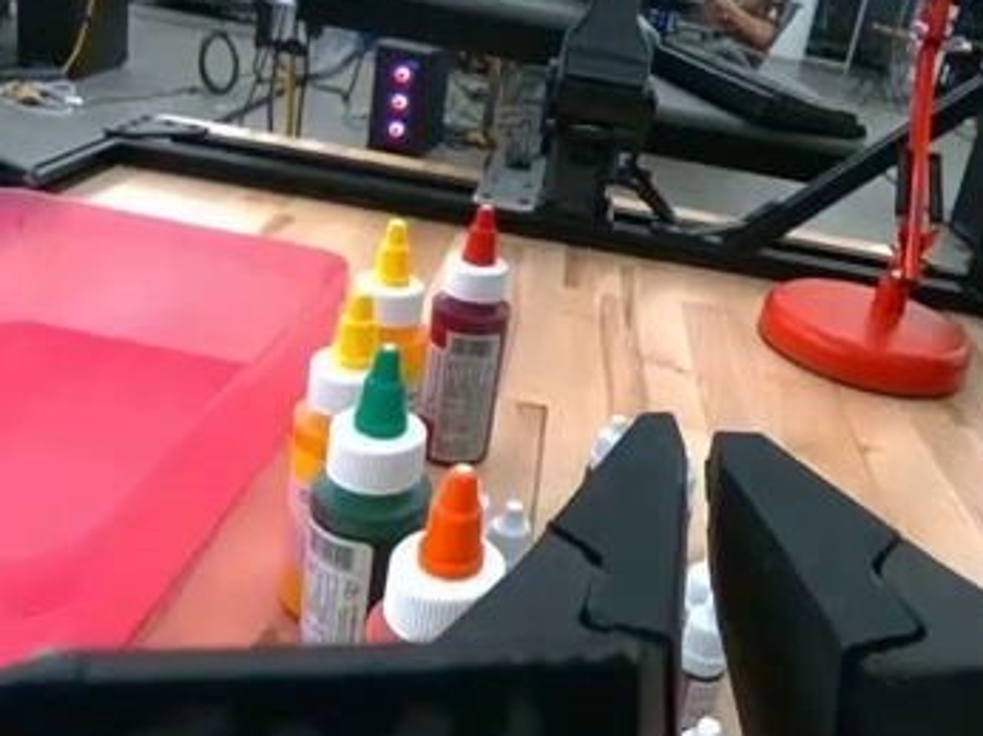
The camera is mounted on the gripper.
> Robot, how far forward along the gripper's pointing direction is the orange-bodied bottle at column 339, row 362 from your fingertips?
Looks like 17.1 cm.
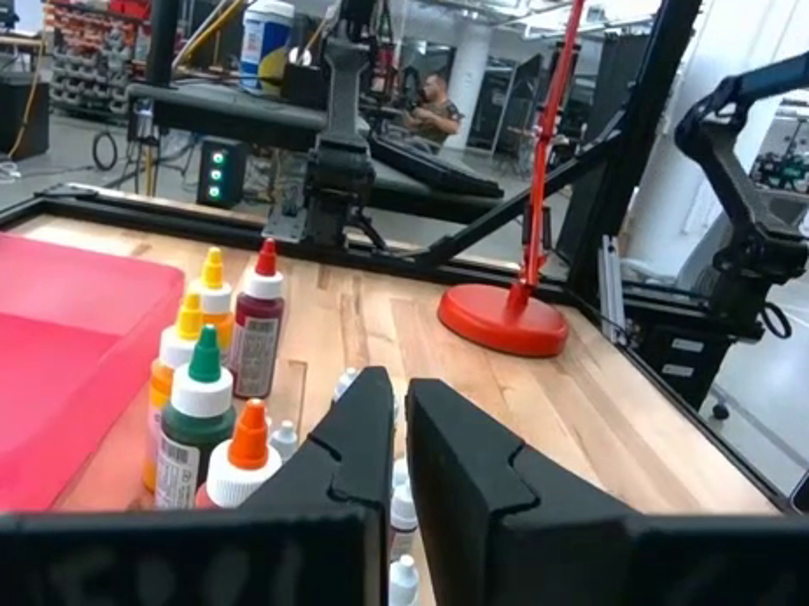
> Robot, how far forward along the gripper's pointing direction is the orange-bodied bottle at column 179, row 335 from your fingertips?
Looks like 17.1 cm.
